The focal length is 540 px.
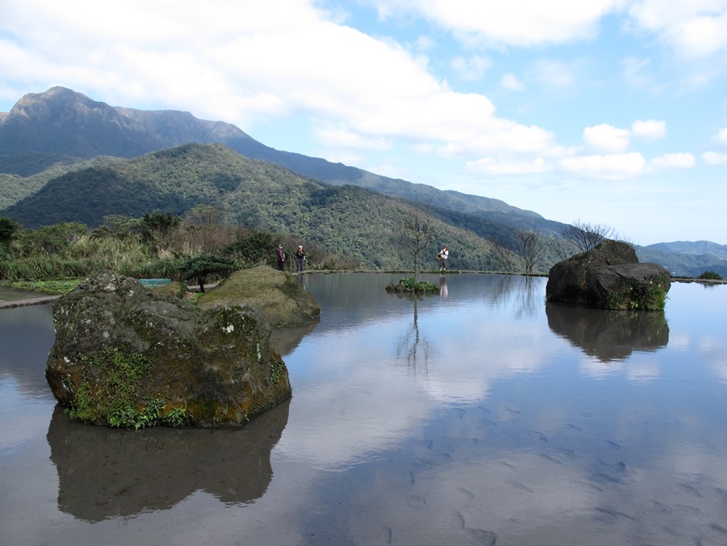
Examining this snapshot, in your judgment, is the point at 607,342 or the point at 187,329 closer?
the point at 187,329

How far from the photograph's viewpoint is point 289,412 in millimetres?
5113

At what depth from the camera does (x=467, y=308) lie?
12562 mm

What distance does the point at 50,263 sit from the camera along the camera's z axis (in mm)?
16812

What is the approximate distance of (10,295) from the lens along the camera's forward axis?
42.1 feet

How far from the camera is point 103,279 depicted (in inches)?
211

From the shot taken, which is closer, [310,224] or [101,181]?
[310,224]

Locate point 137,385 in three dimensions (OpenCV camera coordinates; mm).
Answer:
(-1981, 985, 4770)

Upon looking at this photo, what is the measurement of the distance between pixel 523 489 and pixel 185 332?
3146 mm

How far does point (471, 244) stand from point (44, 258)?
43627 mm

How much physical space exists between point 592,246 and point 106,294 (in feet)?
97.1

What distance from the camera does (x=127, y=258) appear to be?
17.4m

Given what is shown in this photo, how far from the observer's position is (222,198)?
6894cm

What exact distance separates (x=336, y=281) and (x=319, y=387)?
544 inches

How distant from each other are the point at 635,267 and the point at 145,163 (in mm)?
77432

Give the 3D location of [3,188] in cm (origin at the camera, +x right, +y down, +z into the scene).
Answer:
(-5015, -1175, 7594)

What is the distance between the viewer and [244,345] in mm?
5062

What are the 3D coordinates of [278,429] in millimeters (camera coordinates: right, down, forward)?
(-734, 1347, 4699)

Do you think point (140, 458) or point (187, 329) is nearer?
point (140, 458)

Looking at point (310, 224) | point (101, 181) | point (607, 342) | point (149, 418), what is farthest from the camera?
point (101, 181)

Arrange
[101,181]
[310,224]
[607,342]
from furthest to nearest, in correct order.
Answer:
[101,181]
[310,224]
[607,342]

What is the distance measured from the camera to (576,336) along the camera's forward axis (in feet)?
30.2

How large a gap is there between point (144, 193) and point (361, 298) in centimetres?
6245
